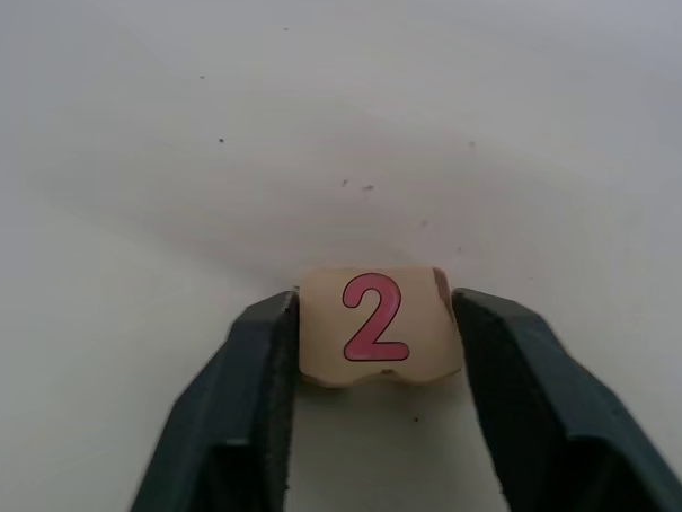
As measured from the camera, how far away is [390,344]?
93mm

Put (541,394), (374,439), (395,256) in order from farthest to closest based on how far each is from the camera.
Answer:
(395,256) → (374,439) → (541,394)

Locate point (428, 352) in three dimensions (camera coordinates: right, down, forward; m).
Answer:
(0.018, 0.020, 0.092)

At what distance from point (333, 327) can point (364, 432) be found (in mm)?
23

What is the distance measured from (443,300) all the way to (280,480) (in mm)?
51

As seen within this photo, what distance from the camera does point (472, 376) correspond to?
86 mm

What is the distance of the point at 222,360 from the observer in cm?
6.6

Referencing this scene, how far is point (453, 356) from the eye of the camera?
0.092 meters

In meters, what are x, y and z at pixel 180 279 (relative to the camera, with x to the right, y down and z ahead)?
(-0.038, 0.006, 0.105)

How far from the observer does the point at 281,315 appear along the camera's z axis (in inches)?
3.15

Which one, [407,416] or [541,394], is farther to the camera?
[407,416]

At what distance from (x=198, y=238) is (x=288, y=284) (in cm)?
2.5

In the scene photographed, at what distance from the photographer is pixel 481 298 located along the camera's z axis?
8.9 cm

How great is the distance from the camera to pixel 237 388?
6.1 centimetres

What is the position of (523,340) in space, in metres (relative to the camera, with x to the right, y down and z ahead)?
(0.028, 0.013, 0.069)

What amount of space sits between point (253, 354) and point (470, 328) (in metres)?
0.044

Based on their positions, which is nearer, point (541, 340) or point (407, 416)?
point (541, 340)

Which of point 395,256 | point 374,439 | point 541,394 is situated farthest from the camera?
point 395,256

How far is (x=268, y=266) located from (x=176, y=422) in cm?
5.4

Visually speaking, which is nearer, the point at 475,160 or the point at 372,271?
the point at 372,271

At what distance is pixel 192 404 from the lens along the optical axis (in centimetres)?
6.1

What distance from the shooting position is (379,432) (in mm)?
93

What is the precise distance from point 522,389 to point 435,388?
3.8 centimetres
